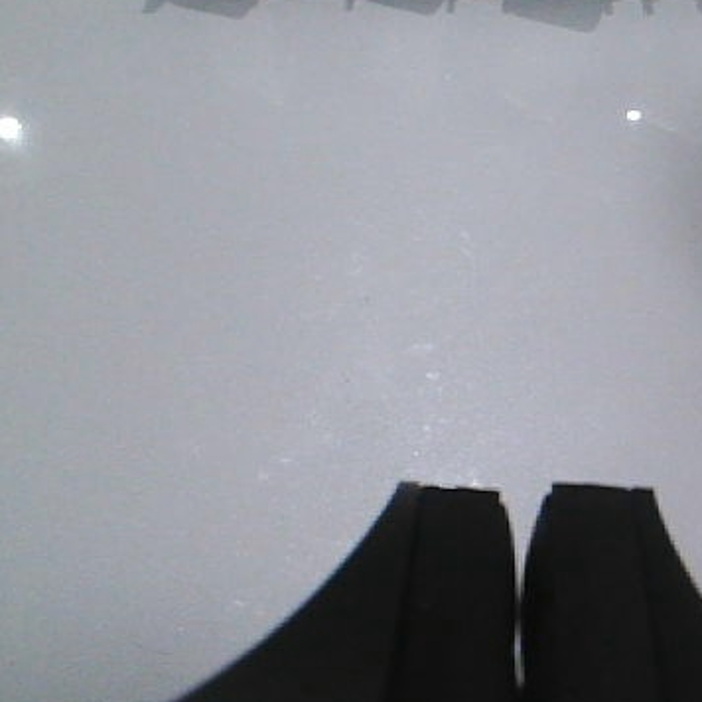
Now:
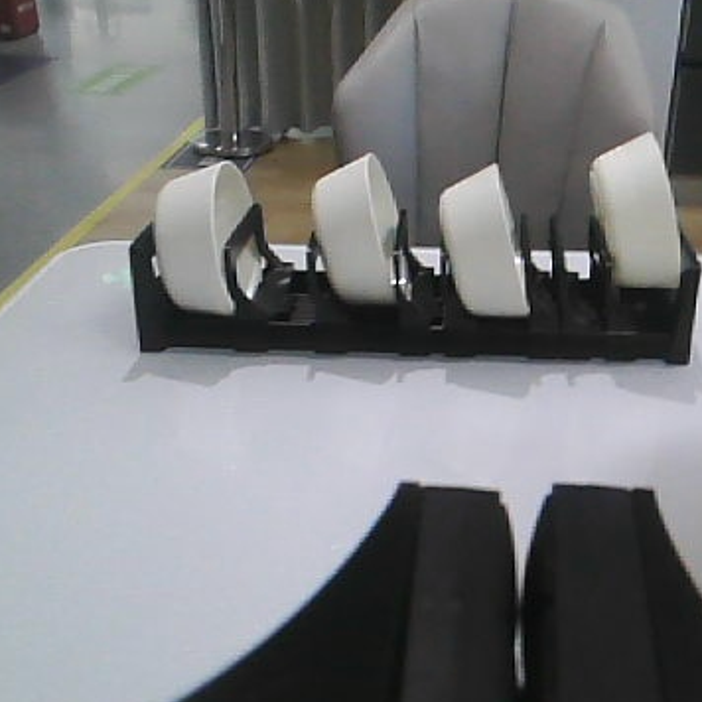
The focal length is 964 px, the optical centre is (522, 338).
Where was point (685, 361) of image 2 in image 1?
out of view
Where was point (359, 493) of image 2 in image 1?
[412, 152]
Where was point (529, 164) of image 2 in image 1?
out of view
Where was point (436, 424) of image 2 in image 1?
[494, 66]
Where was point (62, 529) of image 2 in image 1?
[99, 193]
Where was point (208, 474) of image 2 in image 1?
[245, 128]
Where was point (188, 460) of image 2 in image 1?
[223, 112]
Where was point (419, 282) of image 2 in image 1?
out of view
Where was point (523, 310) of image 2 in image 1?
out of view
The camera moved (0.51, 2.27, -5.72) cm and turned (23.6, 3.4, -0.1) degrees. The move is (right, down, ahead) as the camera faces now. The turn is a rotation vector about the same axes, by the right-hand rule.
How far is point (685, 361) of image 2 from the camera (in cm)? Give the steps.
Match in image 1: out of view, so can't triangulate
Depth ≈ 72.1 cm
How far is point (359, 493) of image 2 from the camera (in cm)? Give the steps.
Match in image 1: (412, 152)
Lens distortion: small
Corrected for the turn = (412, 152) rotated by (-23.6, -3.4, 0.1) degrees = (352, 555)
Disparity in y = 555 − 493 = 62 px
Pixels from centre = 555 − 338 = 217 px
Depth = (focal length × move down − pixels from centre × move ahead) ÷ disparity = (964 × 2.27 − 217 × (-5.72)) ÷ 62 = (2188.28 − (-1241.24)) ÷ 62 = 3429.52 ÷ 62 = 55.3 cm
